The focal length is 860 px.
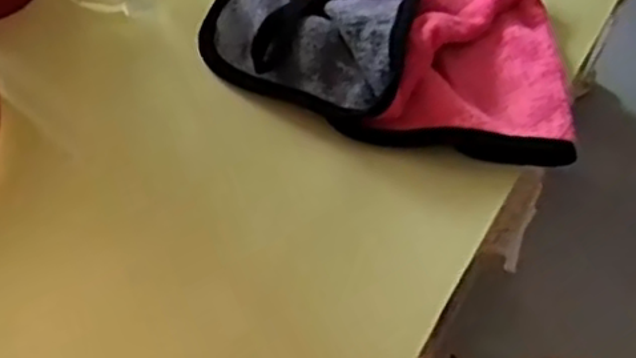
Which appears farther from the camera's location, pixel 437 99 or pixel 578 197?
pixel 578 197

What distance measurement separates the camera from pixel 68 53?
478mm

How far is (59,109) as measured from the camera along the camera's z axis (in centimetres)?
45.9

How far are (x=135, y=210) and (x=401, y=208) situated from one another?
134 mm

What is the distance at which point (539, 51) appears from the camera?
1.525 feet

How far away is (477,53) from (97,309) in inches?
9.47

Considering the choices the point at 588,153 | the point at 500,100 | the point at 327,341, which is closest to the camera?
the point at 327,341

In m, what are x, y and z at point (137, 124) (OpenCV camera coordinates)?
(-0.095, -0.029, 0.452)

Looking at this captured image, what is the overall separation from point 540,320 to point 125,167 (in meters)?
1.117

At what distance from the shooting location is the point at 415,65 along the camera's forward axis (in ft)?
1.431

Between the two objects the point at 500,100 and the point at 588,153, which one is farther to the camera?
the point at 588,153

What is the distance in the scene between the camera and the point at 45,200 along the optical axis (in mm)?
439

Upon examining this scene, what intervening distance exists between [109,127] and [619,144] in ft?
2.952

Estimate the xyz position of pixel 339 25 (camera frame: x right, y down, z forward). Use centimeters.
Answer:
(1.2, -8.1, 44.9)

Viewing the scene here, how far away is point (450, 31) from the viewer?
459mm

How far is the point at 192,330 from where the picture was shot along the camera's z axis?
1.353 ft

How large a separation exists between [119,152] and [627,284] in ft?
3.362

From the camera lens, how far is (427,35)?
445 millimetres

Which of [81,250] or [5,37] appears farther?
[5,37]

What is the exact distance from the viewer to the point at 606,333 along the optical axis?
1356 mm

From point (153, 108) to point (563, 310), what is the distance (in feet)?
3.543

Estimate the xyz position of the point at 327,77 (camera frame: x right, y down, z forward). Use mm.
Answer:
(5, -54, 451)

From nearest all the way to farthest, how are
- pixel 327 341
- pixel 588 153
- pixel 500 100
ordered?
pixel 327 341 < pixel 500 100 < pixel 588 153
